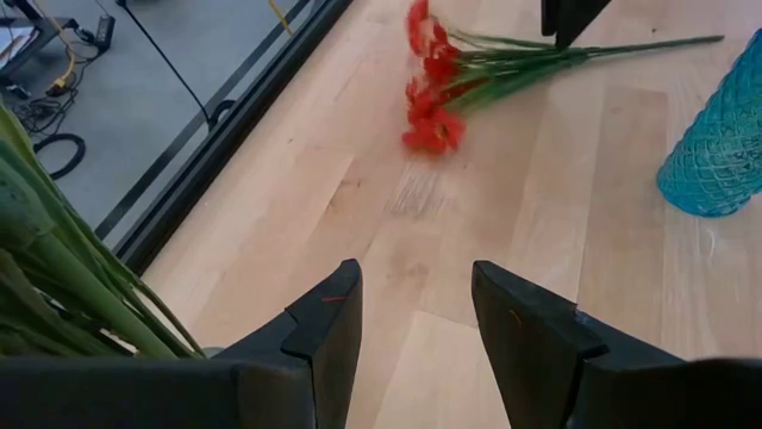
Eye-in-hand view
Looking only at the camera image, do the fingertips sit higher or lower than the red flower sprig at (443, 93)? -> lower
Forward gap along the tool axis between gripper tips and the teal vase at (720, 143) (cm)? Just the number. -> 13.8
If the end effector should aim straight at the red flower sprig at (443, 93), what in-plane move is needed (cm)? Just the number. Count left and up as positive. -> (-4.5, 4.2)
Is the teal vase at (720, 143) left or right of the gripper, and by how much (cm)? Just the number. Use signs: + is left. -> -19.4
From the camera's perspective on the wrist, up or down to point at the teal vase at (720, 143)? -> up
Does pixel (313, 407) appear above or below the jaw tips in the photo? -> below
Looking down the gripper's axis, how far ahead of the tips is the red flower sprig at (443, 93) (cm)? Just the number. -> 28.5
